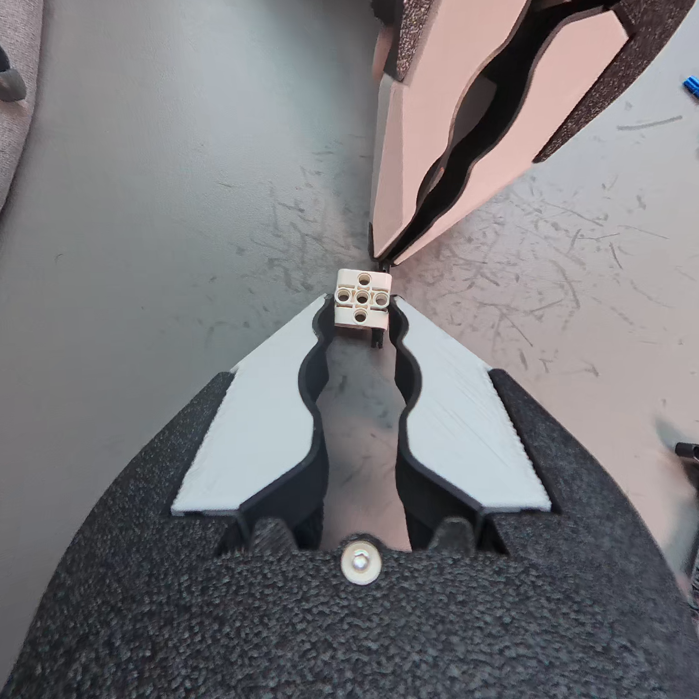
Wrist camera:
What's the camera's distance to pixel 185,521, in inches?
Its depth is about 2.5 inches.
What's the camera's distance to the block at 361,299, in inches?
Its depth is about 6.0 inches.
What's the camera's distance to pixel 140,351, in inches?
Its depth is about 5.7 inches.
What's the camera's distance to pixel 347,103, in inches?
Its depth is about 6.4 inches.
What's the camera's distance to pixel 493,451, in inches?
Its depth is about 2.9 inches.
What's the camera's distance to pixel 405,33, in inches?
Its depth is about 3.6 inches.
